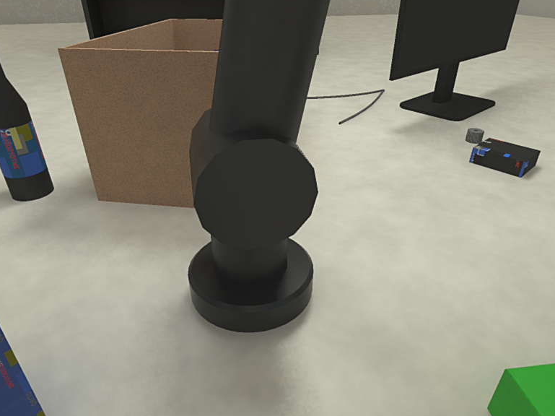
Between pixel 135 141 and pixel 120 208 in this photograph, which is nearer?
pixel 135 141

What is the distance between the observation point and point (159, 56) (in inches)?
18.67

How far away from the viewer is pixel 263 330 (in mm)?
376

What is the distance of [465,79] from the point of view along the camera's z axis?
51.01 inches

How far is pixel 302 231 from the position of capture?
0.53 metres

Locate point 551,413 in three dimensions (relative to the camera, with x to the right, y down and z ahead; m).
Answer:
(0.181, 0.135, 0.260)

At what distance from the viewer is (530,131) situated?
868 millimetres

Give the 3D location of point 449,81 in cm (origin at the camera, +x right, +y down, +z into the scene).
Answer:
(43.8, -32.1, 100.0)

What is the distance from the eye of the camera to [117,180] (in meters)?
0.58

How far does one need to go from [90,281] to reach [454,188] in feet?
1.79

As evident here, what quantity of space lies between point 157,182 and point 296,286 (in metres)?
0.29

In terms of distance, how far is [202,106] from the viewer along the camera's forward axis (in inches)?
19.63

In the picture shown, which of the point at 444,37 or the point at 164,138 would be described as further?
the point at 444,37

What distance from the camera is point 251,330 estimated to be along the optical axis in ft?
1.22

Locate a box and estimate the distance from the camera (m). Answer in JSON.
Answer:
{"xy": [504, 157], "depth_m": 0.676}

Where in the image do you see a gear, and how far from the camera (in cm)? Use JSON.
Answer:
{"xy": [474, 136], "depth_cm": 79.8}

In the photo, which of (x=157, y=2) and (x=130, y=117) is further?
(x=157, y=2)

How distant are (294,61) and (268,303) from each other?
213 millimetres

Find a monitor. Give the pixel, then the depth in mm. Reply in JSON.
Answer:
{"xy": [449, 42], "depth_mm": 905}

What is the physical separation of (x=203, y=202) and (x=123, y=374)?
6.74 inches
